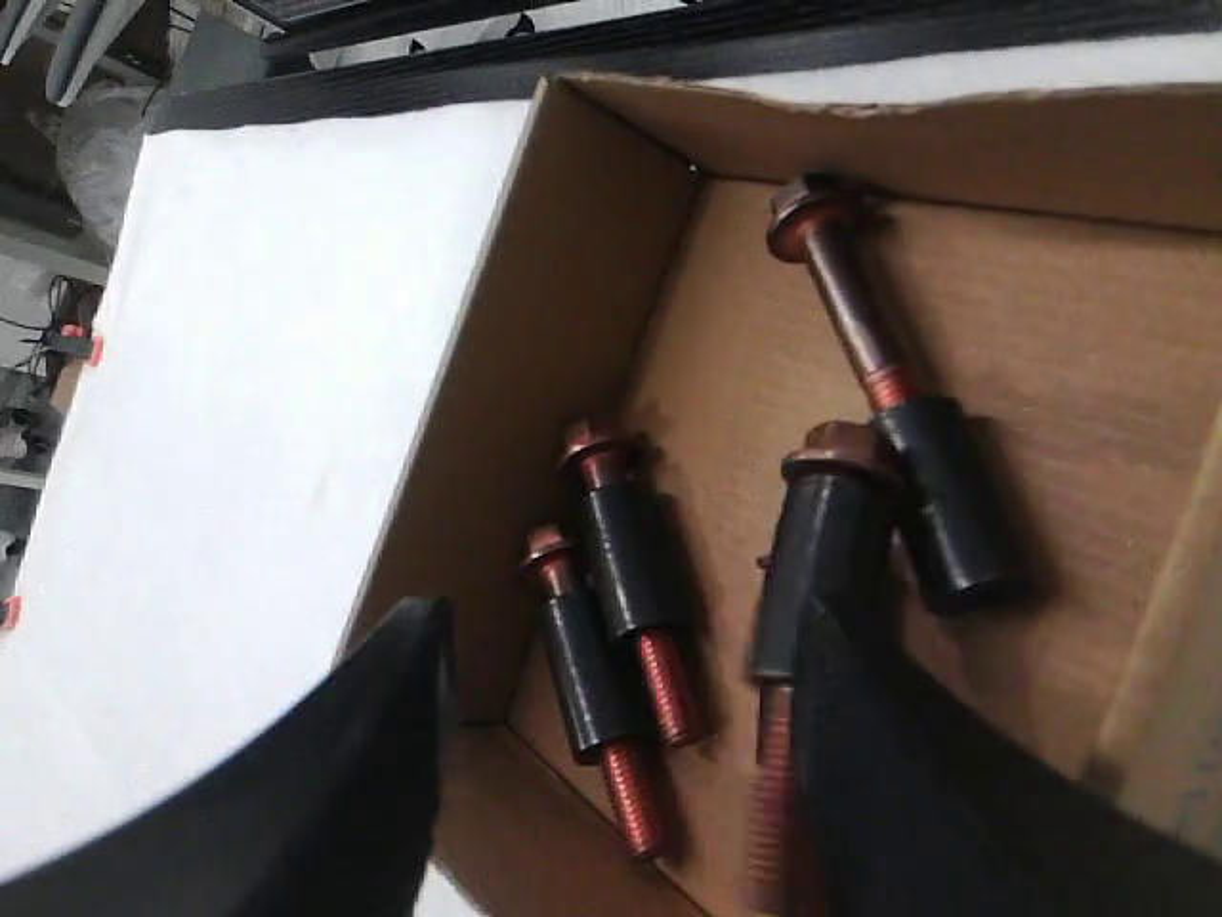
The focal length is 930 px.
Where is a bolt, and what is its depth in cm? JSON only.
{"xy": [816, 209], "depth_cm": 18.0}
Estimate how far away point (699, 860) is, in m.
0.186
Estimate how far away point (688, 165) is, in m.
0.218
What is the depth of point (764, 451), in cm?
19.7
